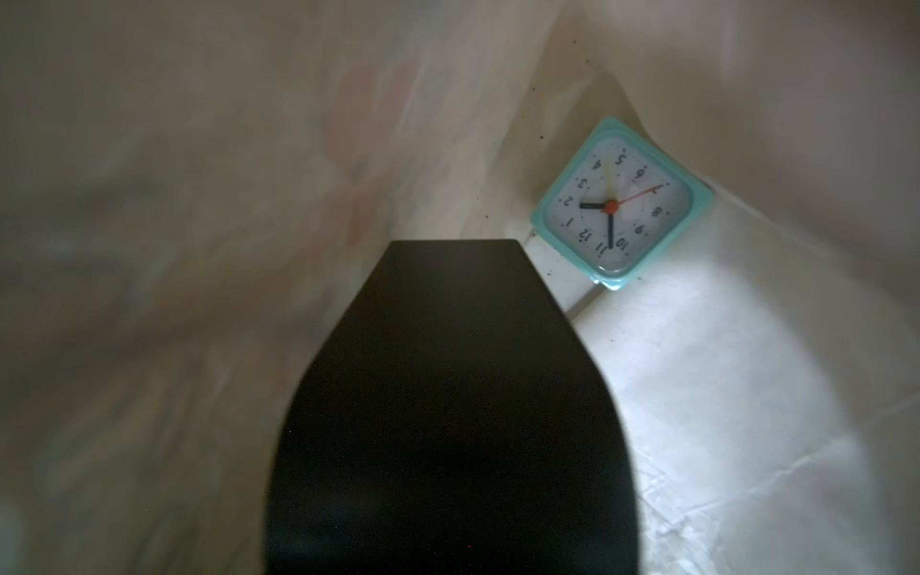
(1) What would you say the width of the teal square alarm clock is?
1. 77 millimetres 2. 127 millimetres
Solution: 1.
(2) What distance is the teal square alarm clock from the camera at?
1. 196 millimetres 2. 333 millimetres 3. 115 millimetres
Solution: 1.
